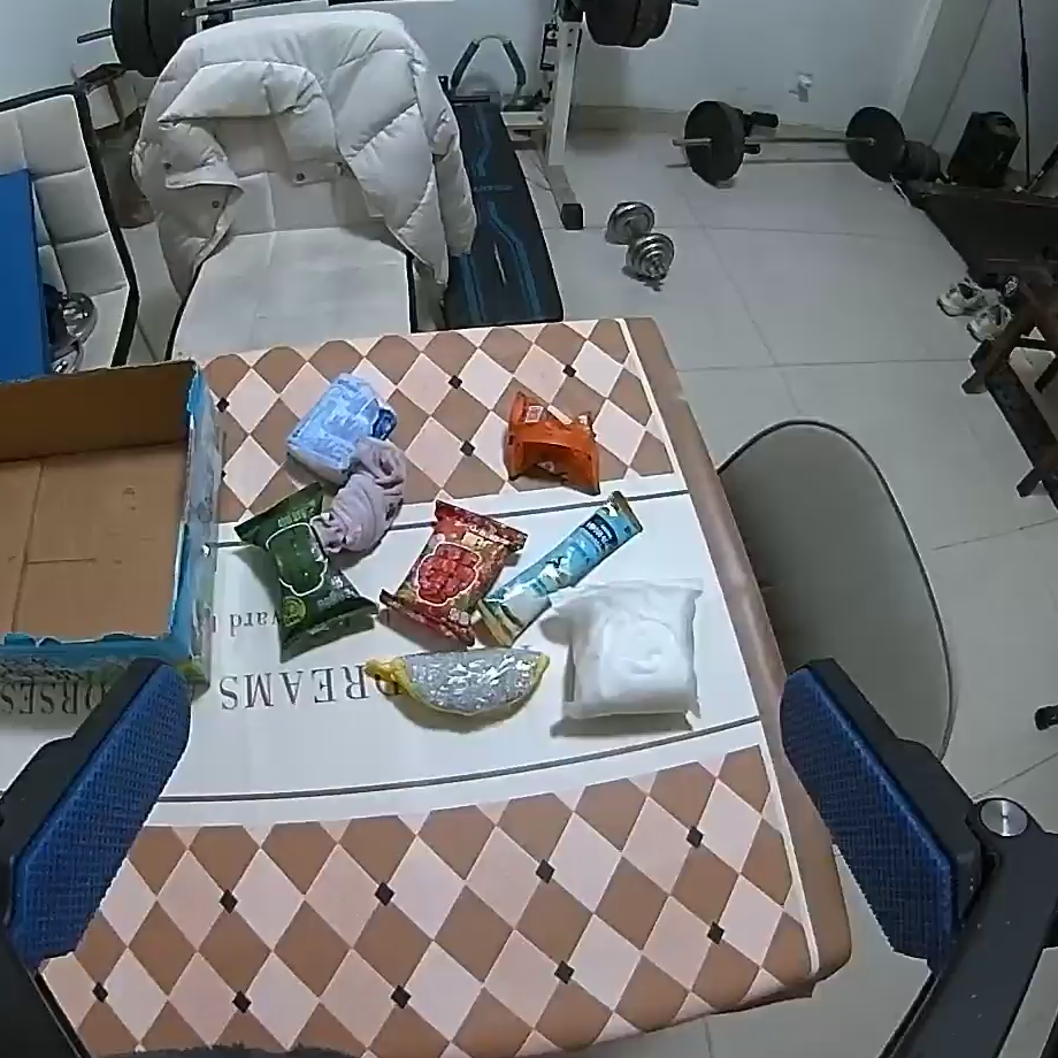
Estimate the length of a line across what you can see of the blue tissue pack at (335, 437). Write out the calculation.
Actual span ≈ 10.1 cm
Endpoints: (308, 471), (375, 390)
Span in the image = √((375 - 308)² + (471 - 390)²) = 105 px
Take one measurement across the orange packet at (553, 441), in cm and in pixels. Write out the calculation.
Actual span ≈ 9.0 cm
Endpoints: (504, 432), (600, 450)
Span in the image = √((600 - 504)² + (450 - 432)²) = 98 px
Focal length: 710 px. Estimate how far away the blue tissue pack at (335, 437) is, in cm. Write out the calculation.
Depth = focal length × actual span / span in the image = 710 × 10.1 / 105 = 68.3 cm
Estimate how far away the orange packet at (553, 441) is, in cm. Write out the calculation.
Depth = focal length × actual span / span in the image = 710 × 9.0 / 98 = 65.2 cm
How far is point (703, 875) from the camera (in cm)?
46.2
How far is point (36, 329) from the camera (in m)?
1.02
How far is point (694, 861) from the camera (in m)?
0.47
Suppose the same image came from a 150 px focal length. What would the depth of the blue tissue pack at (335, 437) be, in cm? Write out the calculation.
Depth = focal length × actual span / span in the image = 150 × 10.1 / 105 = 14.4 cm
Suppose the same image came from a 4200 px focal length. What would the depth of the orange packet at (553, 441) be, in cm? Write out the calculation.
Depth = focal length × actual span / span in the image = 4200 × 9.0 / 98 = 385.7 cm
